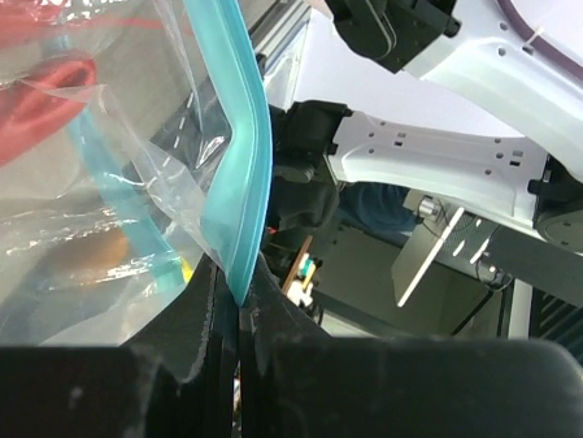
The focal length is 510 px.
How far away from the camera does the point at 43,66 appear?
19.2 cm

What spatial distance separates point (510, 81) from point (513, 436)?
1.164ft

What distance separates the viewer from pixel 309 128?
54.9 cm

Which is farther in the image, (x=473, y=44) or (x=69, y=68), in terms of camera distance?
(x=473, y=44)

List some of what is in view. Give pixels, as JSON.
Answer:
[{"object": "teal zipper", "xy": [247, 134]}]

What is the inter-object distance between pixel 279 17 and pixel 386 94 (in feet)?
0.869

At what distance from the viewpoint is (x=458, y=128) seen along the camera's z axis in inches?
33.20

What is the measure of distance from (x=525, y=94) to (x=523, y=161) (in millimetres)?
124

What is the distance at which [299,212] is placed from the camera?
0.583 meters

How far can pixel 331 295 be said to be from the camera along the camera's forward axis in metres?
4.119

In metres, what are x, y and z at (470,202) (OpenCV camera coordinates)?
(0.166, -0.016, 0.490)

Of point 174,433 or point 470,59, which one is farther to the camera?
point 470,59

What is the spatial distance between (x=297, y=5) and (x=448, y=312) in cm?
368.3

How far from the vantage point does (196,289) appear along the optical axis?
0.103 meters

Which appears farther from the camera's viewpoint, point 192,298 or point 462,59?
point 462,59

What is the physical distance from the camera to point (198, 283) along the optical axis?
4.17 inches

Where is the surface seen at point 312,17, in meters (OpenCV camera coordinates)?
(0.033, -0.327, 0.816)

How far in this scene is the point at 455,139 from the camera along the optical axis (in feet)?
1.613
